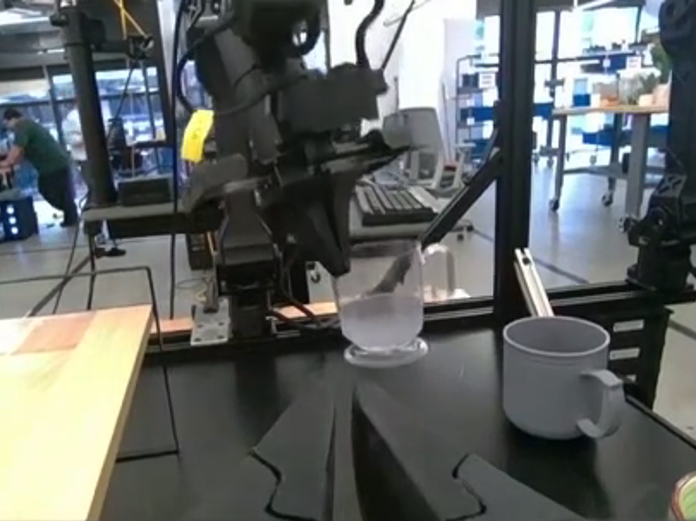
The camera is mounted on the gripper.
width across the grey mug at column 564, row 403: 3.8 inches
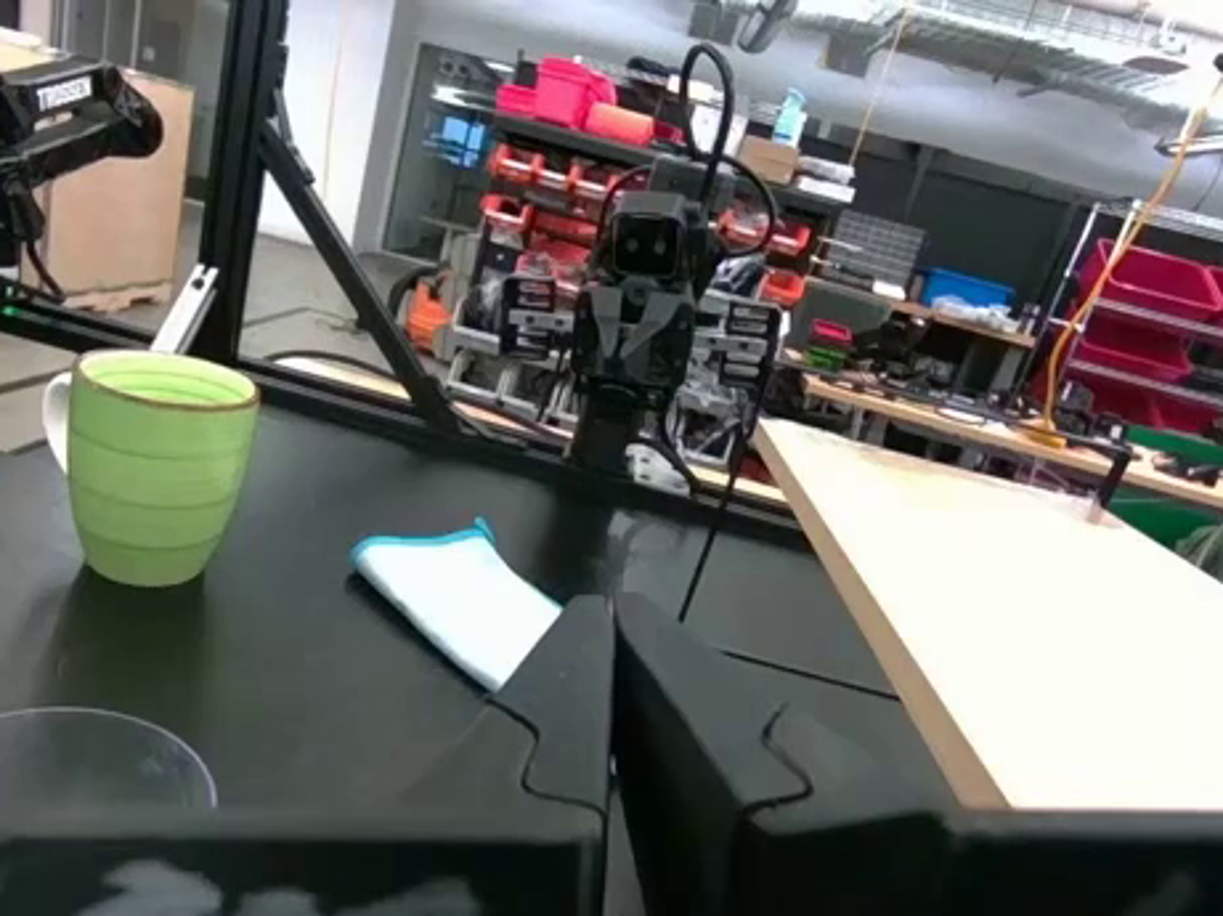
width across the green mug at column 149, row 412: 3.4 inches
